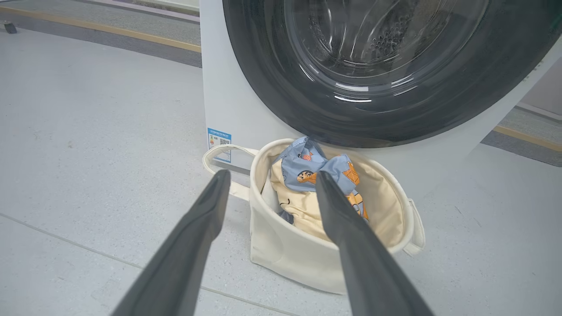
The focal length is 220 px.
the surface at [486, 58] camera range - 31.0 cm
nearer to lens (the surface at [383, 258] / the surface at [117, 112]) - The surface at [383, 258]
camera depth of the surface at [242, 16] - 34.9 cm
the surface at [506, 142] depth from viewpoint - 105.5 cm
